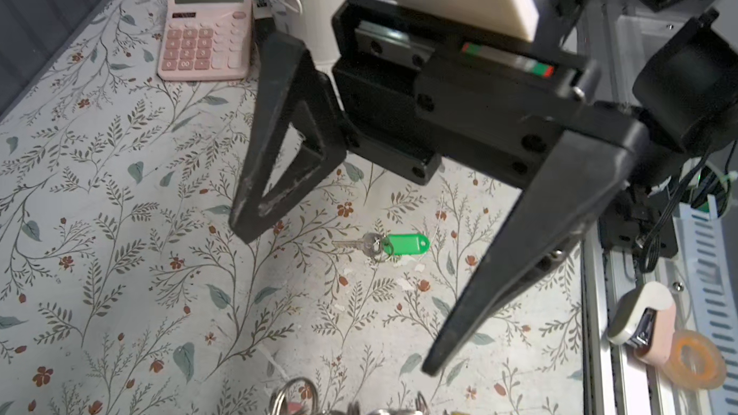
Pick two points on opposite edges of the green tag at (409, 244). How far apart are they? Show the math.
Actual span ≈ 4.8 cm
Endpoints: (382, 245), (429, 244)
Span in the image = √((429 − 382)² + (245 − 244)²) = 47 px
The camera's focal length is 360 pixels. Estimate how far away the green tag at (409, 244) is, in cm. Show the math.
Distance from the camera = focal length × actual span ÷ span in the image = 360 × 4.8 ÷ 47 = 36.8 cm
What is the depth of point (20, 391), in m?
0.317
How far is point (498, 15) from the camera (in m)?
0.116
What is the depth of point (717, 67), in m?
0.281
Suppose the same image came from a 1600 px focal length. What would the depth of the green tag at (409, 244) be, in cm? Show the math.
Distance from the camera = focal length × actual span ÷ span in the image = 1600 × 4.8 ÷ 47 = 163.4 cm
